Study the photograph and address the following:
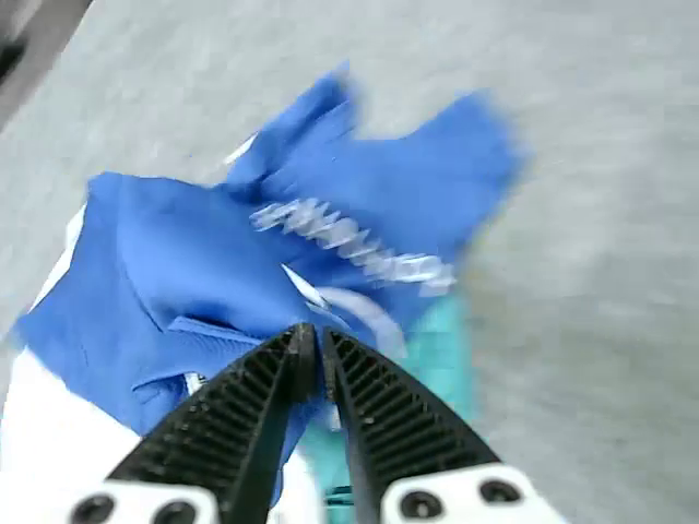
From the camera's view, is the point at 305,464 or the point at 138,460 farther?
the point at 305,464

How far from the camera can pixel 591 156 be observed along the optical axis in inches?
10.94

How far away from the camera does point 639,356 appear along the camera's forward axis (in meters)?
0.258

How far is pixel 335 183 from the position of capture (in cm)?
30.1

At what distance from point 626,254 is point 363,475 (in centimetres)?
24.0

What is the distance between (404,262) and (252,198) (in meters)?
0.105

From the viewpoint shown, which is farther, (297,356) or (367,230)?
(367,230)

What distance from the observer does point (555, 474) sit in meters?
0.256

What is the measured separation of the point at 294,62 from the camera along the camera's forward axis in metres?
0.330

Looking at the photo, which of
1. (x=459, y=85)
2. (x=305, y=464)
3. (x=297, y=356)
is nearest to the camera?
(x=297, y=356)

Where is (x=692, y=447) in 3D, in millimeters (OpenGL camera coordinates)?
(179, -95, -247)

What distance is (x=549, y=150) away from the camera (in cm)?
28.2

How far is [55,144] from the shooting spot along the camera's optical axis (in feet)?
1.222

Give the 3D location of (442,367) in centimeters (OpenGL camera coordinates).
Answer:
(5.6, -5.7, -26.0)

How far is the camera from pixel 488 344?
0.272 metres

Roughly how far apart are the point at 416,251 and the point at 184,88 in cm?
19.7

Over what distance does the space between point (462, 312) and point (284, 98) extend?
0.180 m

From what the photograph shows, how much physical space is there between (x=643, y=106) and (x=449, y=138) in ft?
0.351

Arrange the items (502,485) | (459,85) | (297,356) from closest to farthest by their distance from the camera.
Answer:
(502,485)
(297,356)
(459,85)

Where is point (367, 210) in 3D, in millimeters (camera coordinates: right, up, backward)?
(18, 28, -291)

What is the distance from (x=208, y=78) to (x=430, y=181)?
0.560 ft

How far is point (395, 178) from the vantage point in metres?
0.295

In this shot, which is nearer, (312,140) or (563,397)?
(563,397)
